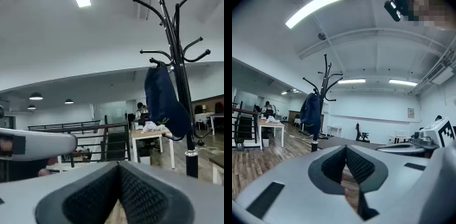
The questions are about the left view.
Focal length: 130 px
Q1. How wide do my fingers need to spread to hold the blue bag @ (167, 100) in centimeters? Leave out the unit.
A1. 11.4

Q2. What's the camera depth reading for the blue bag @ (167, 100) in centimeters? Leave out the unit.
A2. 44.7

